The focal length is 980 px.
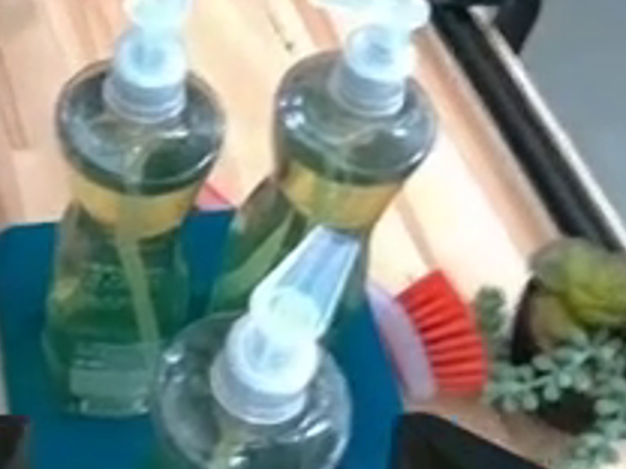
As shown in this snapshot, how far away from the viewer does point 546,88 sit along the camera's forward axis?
204.7 cm

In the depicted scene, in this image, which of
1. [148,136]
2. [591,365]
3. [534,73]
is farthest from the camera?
[534,73]

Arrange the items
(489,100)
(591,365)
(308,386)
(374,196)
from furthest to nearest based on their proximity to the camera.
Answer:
1. (489,100)
2. (591,365)
3. (374,196)
4. (308,386)

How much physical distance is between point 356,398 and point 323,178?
0.514 feet

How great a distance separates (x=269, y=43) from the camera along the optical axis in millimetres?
681

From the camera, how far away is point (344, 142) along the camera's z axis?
1.198 ft

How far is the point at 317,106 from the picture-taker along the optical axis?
0.367 m

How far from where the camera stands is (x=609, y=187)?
75.69 inches

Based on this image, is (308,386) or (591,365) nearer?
(308,386)

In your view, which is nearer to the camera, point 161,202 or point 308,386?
point 308,386

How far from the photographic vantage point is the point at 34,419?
0.475m

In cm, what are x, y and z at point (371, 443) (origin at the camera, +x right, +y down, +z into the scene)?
(2.7, 10.3, 48.7)

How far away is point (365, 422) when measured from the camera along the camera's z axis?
1.597 ft

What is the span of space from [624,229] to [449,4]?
0.204 meters

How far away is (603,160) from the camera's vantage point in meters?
1.962

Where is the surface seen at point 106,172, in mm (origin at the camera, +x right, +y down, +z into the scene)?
(-73, -22, 338)

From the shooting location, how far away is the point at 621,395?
1.611 feet

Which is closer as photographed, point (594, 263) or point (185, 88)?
point (185, 88)

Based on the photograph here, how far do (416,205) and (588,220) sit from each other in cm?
10.2

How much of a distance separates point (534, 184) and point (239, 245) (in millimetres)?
265

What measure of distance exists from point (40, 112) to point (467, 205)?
0.273 meters

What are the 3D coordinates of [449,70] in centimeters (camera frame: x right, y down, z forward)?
(9.0, -11.2, 70.3)

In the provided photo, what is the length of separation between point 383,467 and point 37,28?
36.9 cm
